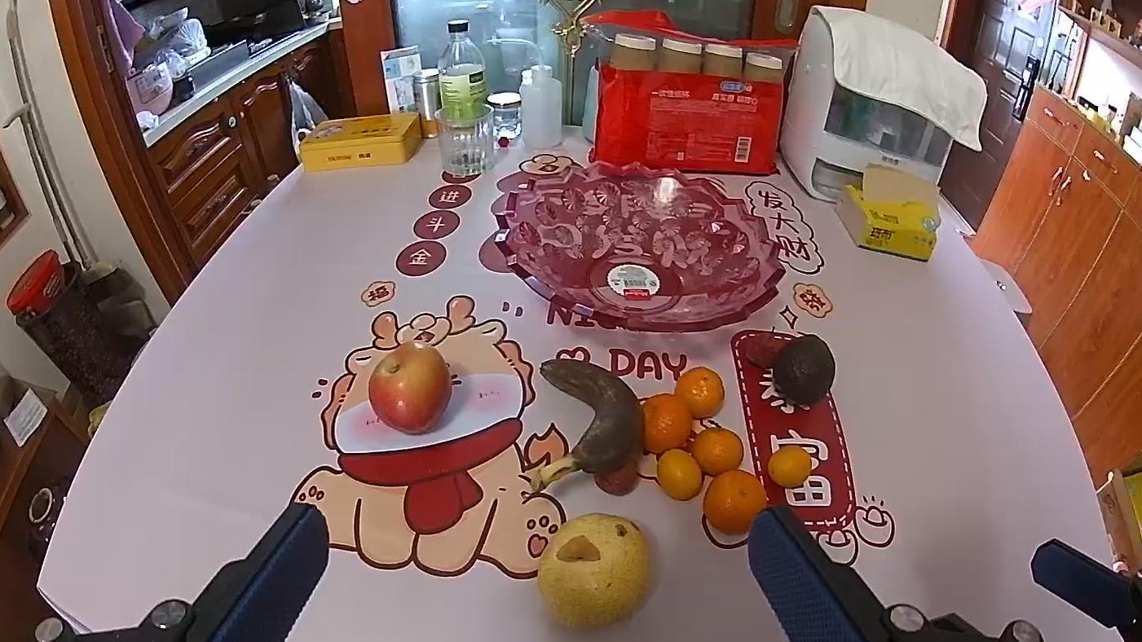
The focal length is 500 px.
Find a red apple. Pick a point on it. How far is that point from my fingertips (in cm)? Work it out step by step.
Where the fingertips would meet: pixel (531, 497), depth ≈ 13.1 cm
Red apple: pixel (411, 382), depth ≈ 35.8 cm
Forward = object depth − fingertip depth = 35.8 − 13.1 = 22.7 cm
Right of the fingertips ≈ -8.8 cm
Down from the fingertips ≈ -2.4 cm
Distance = √(forward² + right² + down²) = √(22.7² + (-8.8)² + (-2.4)²) = 24.5 cm
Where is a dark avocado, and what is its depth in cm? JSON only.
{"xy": [804, 363], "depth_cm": 37.1}
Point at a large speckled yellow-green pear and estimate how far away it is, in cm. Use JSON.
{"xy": [592, 581], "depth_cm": 25.8}
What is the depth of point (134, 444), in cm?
37.6
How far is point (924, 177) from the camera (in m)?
0.541
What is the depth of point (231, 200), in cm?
144.4
